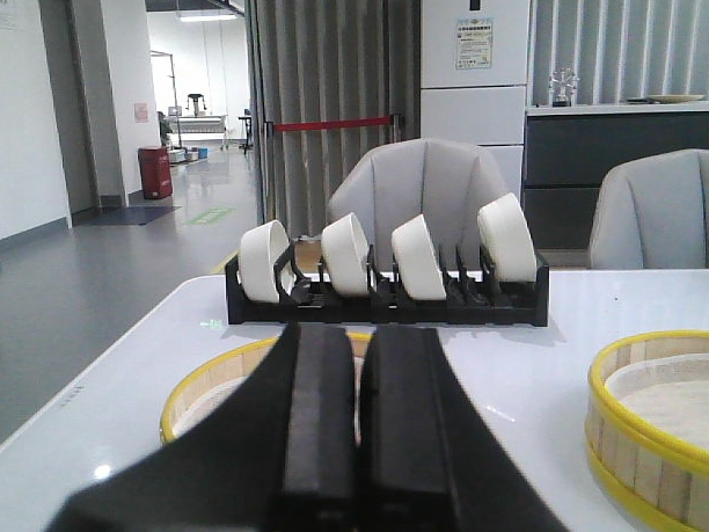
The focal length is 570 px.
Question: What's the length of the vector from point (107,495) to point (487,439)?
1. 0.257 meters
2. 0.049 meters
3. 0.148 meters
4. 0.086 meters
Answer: 2. 0.049 meters

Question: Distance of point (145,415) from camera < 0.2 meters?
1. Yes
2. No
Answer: 2. No

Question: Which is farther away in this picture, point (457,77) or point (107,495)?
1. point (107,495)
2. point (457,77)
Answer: 2. point (457,77)

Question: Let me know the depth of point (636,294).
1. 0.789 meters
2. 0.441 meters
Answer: 1. 0.789 meters

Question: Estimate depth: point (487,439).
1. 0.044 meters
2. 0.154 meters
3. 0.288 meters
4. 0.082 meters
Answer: 4. 0.082 meters

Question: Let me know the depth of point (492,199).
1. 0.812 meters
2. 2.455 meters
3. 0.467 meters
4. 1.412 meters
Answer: 4. 1.412 meters

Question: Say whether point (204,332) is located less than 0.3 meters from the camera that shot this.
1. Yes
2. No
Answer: 2. No

